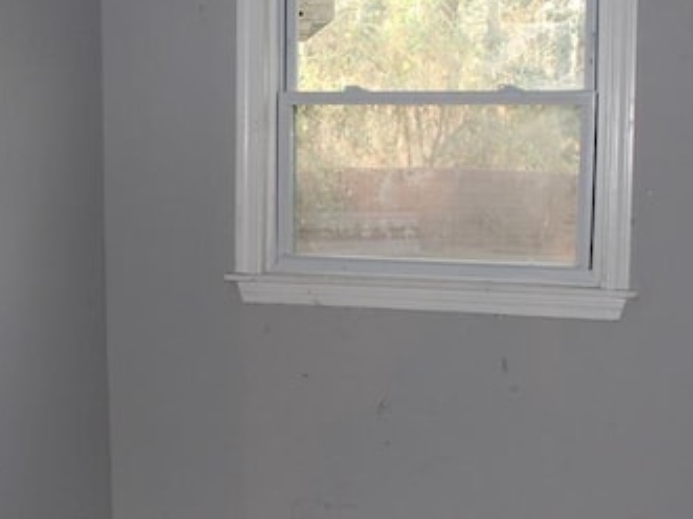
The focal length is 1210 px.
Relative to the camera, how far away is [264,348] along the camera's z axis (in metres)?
3.28

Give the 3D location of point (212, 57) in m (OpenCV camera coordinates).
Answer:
(-0.36, -0.54, 3.28)

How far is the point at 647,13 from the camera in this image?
2.96 m

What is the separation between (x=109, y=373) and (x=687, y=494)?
1.58 metres

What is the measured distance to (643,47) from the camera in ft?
9.75

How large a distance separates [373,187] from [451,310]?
1.28ft

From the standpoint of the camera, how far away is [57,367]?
3.16 m

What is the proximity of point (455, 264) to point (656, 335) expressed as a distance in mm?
529

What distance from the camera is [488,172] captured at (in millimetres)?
3137

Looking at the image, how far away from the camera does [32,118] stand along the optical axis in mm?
3040

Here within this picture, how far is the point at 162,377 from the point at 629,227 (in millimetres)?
1321

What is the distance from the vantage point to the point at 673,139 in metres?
2.97

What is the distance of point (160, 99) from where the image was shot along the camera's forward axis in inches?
131

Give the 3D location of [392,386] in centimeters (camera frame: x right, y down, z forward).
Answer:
(12, 33, 319)

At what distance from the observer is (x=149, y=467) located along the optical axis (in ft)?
11.1

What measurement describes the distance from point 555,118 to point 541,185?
170mm

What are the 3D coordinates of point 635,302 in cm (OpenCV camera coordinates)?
(71, 11, 301)

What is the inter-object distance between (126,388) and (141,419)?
0.10 m
